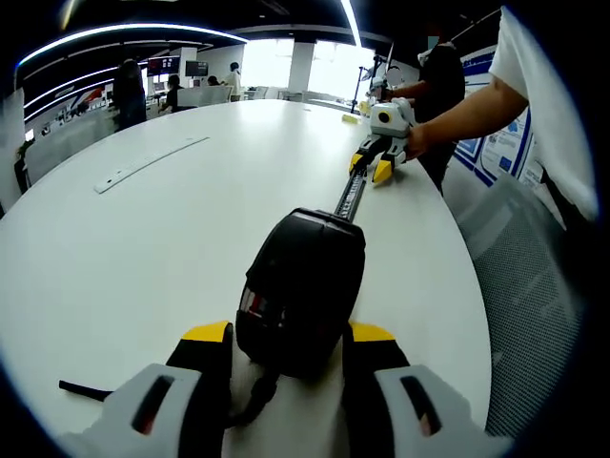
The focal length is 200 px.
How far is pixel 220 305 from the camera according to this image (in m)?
0.131

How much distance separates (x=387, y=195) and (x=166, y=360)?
1.155 ft

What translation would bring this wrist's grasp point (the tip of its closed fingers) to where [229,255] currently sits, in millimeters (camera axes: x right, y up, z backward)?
(-62, 40, -52)

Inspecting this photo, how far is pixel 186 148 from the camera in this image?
1.169ft

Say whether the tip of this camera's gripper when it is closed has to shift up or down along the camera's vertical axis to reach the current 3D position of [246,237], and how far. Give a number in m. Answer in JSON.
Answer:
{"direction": "up", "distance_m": 0.056}

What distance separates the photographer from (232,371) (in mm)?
98

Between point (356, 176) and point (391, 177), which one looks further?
point (391, 177)

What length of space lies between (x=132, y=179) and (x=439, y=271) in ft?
1.516

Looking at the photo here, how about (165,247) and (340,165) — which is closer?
(165,247)

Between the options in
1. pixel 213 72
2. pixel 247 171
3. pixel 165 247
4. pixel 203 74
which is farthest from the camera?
pixel 213 72

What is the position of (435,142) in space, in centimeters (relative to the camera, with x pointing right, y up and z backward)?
(30.6, 20.2, -33.2)

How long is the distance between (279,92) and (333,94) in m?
1.452

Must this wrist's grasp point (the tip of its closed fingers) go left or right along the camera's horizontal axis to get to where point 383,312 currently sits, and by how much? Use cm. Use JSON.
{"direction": "right", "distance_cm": 6.8}

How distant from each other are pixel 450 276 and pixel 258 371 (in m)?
0.227

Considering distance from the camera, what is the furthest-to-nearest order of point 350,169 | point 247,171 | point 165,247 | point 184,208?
point 350,169 > point 247,171 > point 184,208 > point 165,247

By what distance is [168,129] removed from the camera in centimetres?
49.2

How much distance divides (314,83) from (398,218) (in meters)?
5.602

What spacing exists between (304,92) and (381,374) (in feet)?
18.435

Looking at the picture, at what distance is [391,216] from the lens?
260 mm

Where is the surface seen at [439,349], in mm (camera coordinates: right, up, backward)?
(123, -99, -118)

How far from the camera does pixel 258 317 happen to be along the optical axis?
6.5 cm

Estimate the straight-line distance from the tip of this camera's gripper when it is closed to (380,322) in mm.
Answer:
67

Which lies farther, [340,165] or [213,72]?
[213,72]

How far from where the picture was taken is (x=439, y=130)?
1.012ft

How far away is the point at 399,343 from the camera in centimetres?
12.4

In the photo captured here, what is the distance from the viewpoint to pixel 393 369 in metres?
0.060

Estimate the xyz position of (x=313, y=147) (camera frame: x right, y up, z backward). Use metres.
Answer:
(0.039, 0.203, -0.438)
